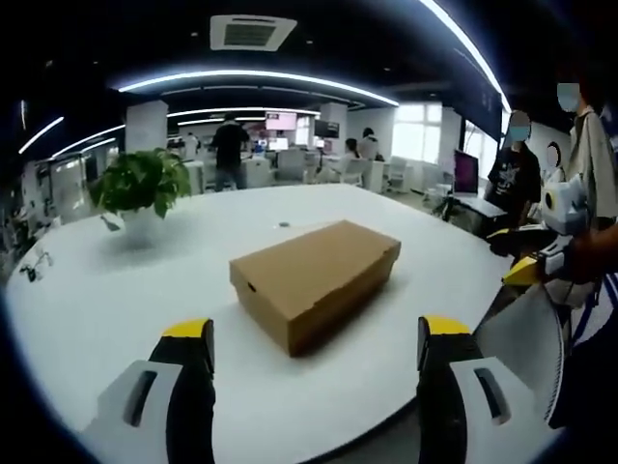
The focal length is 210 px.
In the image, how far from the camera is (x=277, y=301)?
0.238 meters

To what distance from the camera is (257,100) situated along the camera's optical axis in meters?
5.264

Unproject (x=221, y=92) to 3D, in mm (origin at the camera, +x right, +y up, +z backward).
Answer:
(-2622, 3802, -4227)

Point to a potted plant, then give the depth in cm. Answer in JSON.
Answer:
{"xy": [144, 186], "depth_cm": 39.2}

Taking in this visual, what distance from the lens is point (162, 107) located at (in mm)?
3588

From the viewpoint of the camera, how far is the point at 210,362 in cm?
7.3

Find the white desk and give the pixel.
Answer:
(116,300)

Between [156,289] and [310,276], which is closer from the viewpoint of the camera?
[310,276]

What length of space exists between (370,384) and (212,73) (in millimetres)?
4709

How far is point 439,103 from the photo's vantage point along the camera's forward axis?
377.2 centimetres

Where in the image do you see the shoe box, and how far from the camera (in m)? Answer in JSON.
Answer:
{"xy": [313, 280], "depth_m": 0.279}

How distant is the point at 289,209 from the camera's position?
2.764 ft

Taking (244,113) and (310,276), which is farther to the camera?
(244,113)

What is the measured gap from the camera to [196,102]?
4.476m

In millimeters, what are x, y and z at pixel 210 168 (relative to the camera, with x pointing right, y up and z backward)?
(-1649, 961, -2779)

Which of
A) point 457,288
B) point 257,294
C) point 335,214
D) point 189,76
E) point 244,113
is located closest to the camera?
point 257,294

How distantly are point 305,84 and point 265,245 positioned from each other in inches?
214.73

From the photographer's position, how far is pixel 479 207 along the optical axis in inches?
29.77

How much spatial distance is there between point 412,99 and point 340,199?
5.413 m

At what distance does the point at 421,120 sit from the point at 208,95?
233.68 inches
